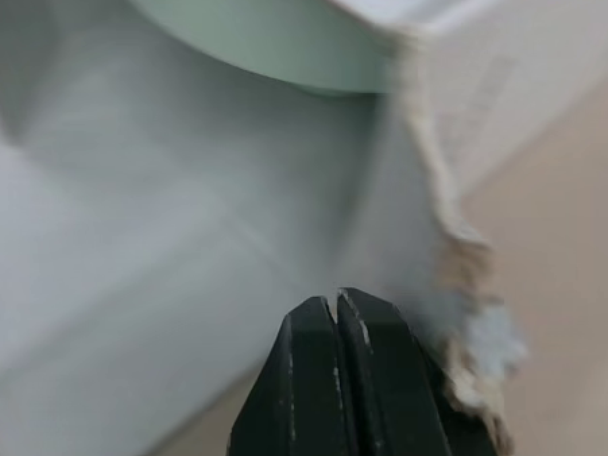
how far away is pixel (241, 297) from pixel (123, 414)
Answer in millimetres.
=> roughly 42 mm
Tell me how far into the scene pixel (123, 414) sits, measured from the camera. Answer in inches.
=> Somewhere near 4.8 in.
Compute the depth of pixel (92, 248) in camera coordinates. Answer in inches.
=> Somewhere near 5.7 in.
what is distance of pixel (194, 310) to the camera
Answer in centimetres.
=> I'd say 13.8 cm.
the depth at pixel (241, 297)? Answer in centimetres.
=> Roughly 14.1 cm.
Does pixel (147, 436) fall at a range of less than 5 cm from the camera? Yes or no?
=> no
